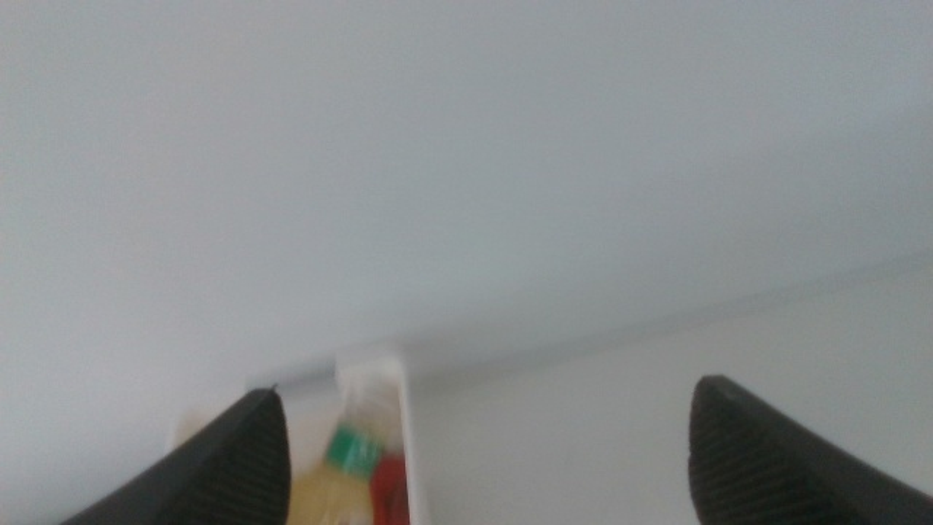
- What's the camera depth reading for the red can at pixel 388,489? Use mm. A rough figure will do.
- 504 millimetres.
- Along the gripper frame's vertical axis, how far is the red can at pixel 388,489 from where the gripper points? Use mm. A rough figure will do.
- Down 269 millimetres.
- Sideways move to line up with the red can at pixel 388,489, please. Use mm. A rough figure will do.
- Left 63 millimetres.
